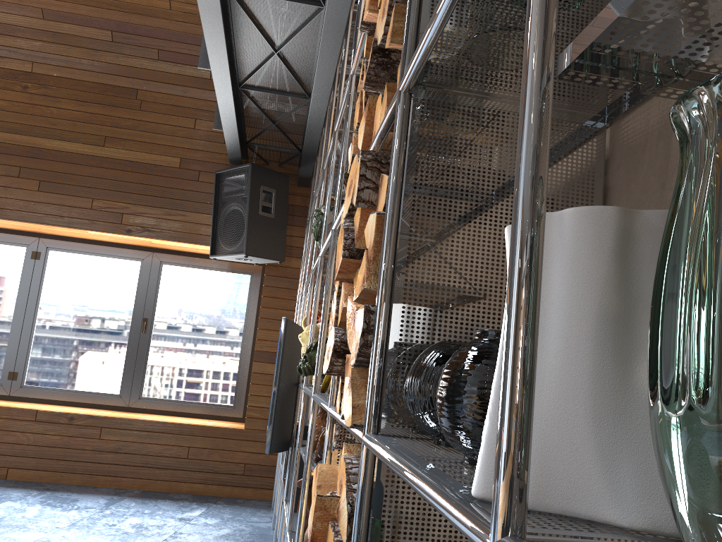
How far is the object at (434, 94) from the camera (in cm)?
122.9
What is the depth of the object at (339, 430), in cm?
246.0
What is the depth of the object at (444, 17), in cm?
113.2
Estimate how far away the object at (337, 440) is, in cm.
223.4
